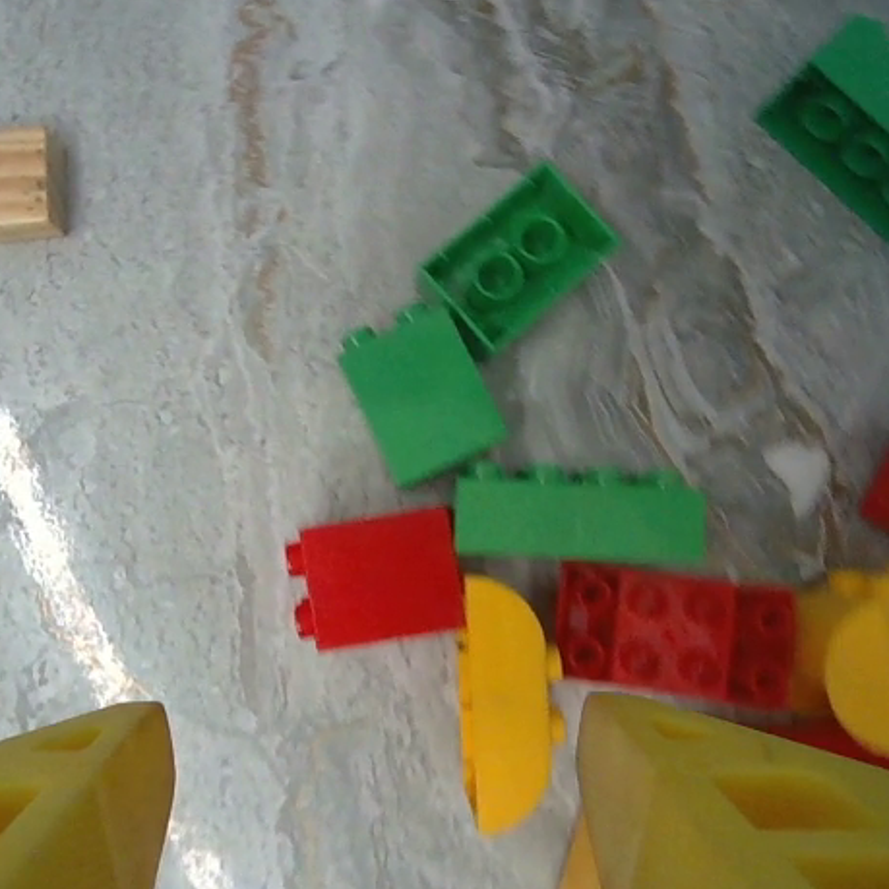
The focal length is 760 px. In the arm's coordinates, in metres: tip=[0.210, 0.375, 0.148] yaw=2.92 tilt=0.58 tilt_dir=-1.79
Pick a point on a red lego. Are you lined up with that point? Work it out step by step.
Red lego: at (376, 576)
Where the gripper would land: (375, 644)
Offset right in the picture ≈ 0.000 m
Offset up in the picture ≈ 0.017 m
Picture right, in the arm's axes = (cos(yaw), sin(yaw)) = (cos(2.92), sin(2.92)) = (-0.976, 0.220)
Picture up, in the arm's axes = (-sin(yaw), cos(yaw)) = (-0.220, -0.976)
Move = offset right × picture right + offset up × picture up = 0.000 × (-0.976, 0.220) + 0.017 × (-0.220, -0.976) = (-0.004, -0.017) m
Goal = tip + move = (0.210, 0.375) + (-0.004, -0.017) = (0.206, 0.358) m
Length of the move = √((-0.004)² + (-0.017)²) = 0.017 m
Lined up (within 0.02 m)? 0.017 < 0.02, so yes
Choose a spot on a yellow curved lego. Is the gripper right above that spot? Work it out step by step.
Yellow curved lego: at (504, 729)
Where the gripper would land: (375, 644)
Offset right in the picture ≈ 0.031 m
Offset up in the picture ≈ -0.021 m
Picture right, in the arm's axes = (cos(yaw), sin(yaw)) = (cos(2.92), sin(2.92)) = (-0.976, 0.220)
Picture up, in the arm's axes = (-sin(yaw), cos(yaw)) = (-0.220, -0.976)
Move = offset right × picture right + offset up × picture up = 0.031 × (-0.976, 0.220) + (-0.021) × (-0.220, -0.976) = (-0.026, 0.027) m
Goal = tip + move = (0.210, 0.375) + (-0.026, 0.027) = (0.184, 0.402) m
Length of the move = √((-0.026)² + 0.027²) = 0.037 m
Lined up (within 0.02 m)? 0.037 ≥ 0.02, so no
